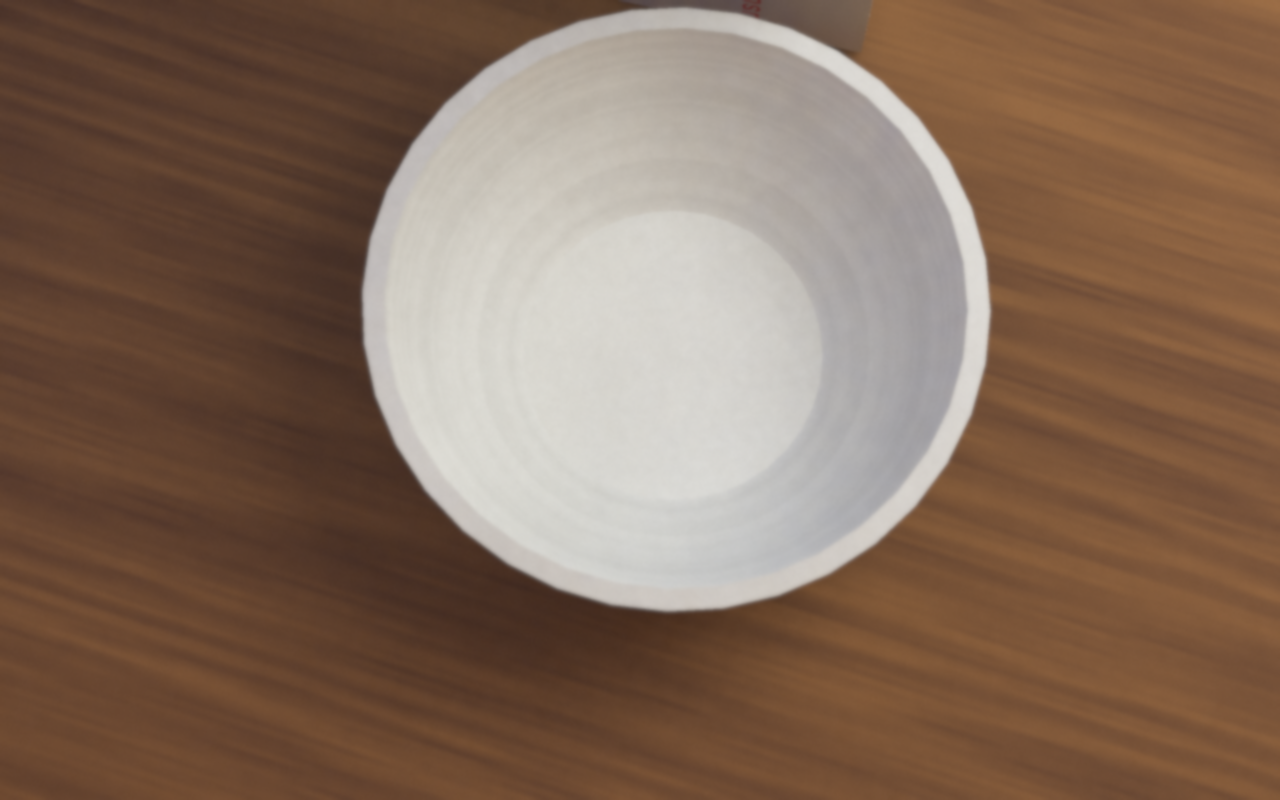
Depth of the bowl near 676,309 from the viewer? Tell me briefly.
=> Maybe 41.8 centimeters.
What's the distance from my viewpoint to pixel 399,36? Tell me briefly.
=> The depth is 43.3 centimeters.
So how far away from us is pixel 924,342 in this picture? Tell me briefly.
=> Depth: 40.2 centimeters.
